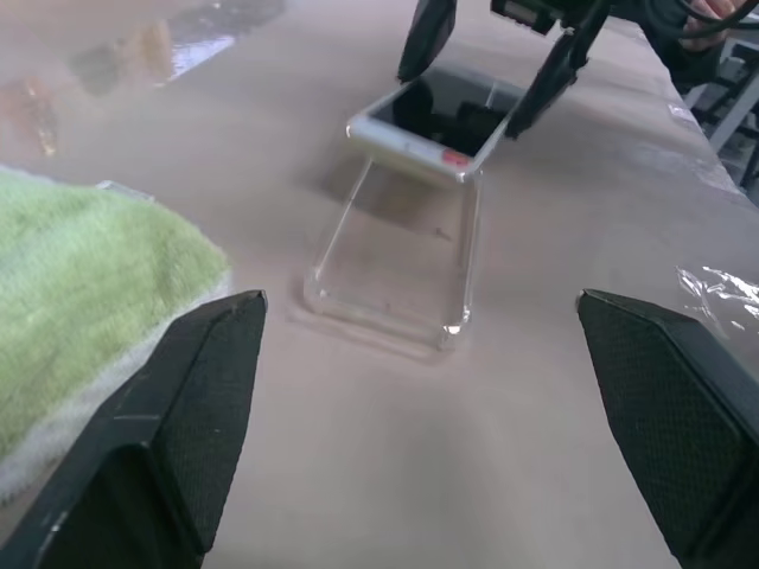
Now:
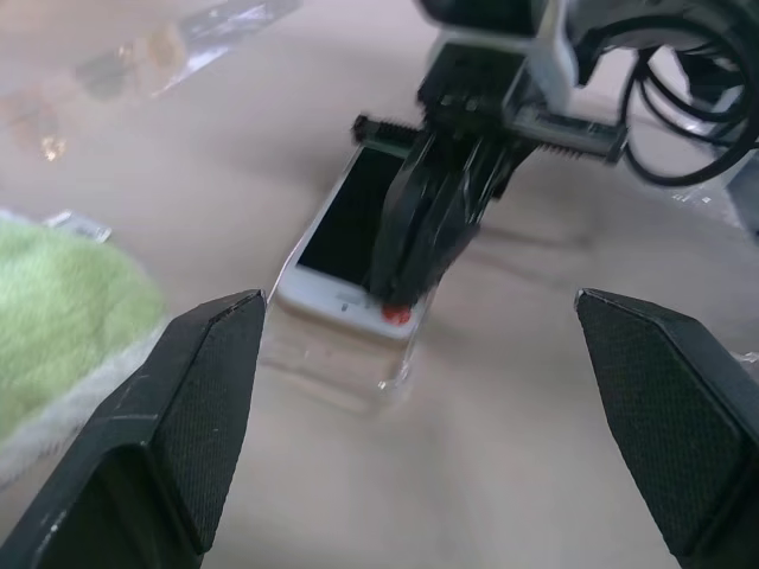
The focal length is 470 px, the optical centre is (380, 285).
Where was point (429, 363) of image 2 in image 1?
[485, 310]
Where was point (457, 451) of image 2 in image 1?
[526, 385]
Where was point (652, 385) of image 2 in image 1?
on the gripper
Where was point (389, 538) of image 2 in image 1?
[479, 464]
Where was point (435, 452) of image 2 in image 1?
[507, 387]
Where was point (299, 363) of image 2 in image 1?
[361, 313]
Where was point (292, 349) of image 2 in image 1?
[352, 300]
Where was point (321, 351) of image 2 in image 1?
[381, 301]
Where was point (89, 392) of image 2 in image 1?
hidden
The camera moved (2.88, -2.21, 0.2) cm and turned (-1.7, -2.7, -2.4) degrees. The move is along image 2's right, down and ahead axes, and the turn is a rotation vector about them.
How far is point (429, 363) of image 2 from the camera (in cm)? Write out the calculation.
In image 1: (485, 310)
Lens distortion: small
With the camera's turn undone = (485, 310) rotated by (1.7, 2.7, 2.4) degrees = (507, 301)
Disparity in x = 507 - 429 = 78 px
Pixels from centre = 507 - 380 = 127 px
Depth = (focal length × move right - pixels from centre × move ahead) / disparity = (470 × 2.88 - 127 × 0.2) / 78 = (1353.6 - 25.4) / 78 = 1328.2 / 78 = 17.0 cm
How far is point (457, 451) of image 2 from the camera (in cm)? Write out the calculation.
In image 1: (526, 385)
Lens distortion: small
With the camera's turn undone = (526, 385) rotated by (1.7, 2.7, 2.4) degrees = (546, 378)
Disparity in x = 546 - 457 = 89 px
Pixels from centre = 546 - 380 = 166 px
Depth = (focal length × move right - pixels from centre × move ahead) / disparity = (470 × 2.88 - 166 × 0.2) / 89 = (1353.6 - 33.2) / 89 = 1320.4 / 89 = 14.8 cm
